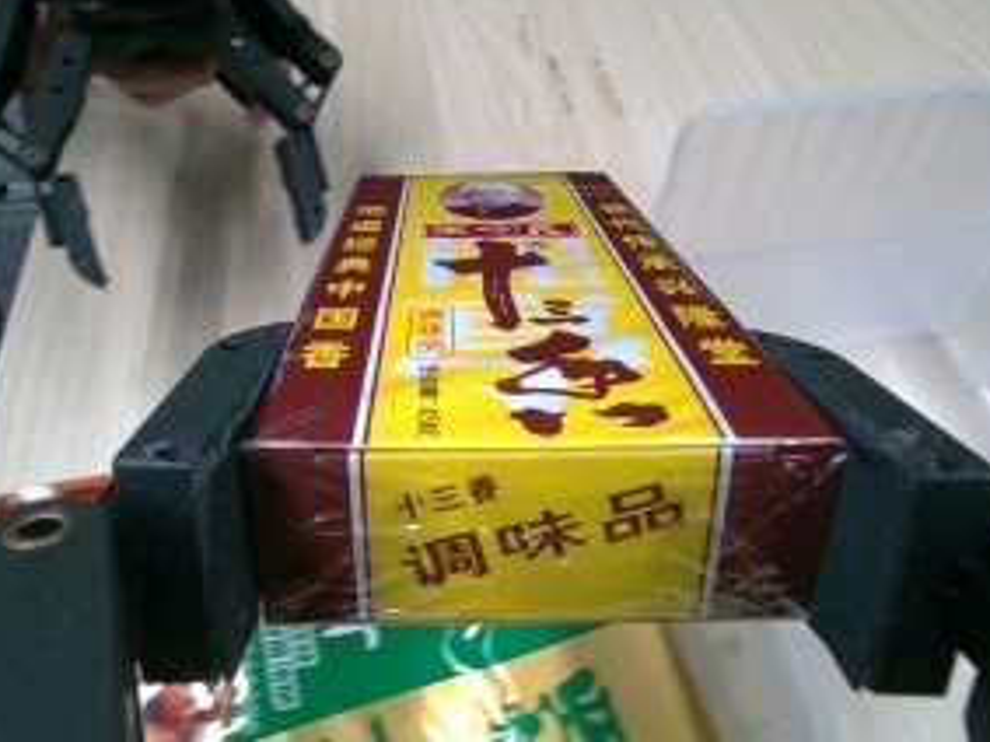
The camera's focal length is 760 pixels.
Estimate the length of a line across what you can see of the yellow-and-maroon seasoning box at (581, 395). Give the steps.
True span: about 5.8 cm
Endpoints: (267, 398), (795, 393)
Span in pixels = sqrt((795 - 267)^2 + (398 - 393)^2) = 528 px
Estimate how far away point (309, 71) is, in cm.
28.8
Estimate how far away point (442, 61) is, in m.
0.426
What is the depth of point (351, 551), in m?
0.079
